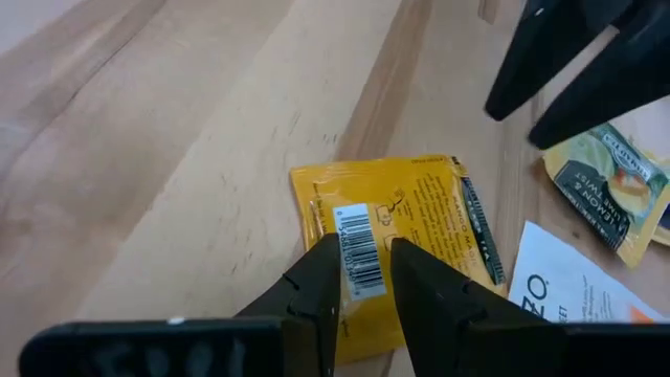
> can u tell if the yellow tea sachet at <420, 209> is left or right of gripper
Right
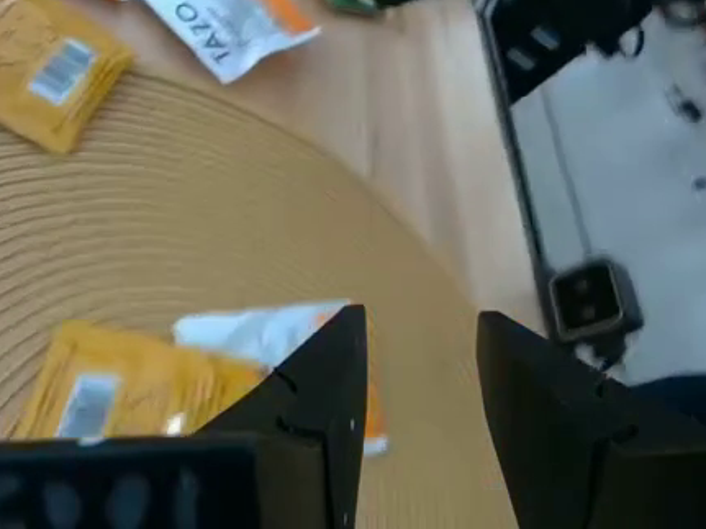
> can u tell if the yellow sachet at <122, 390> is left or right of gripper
Left
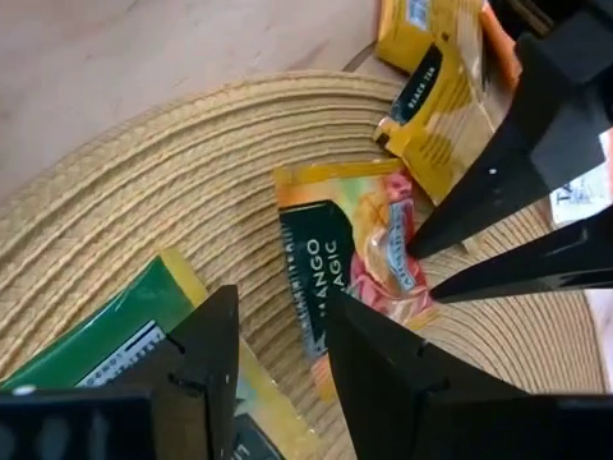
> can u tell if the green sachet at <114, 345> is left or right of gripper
Left
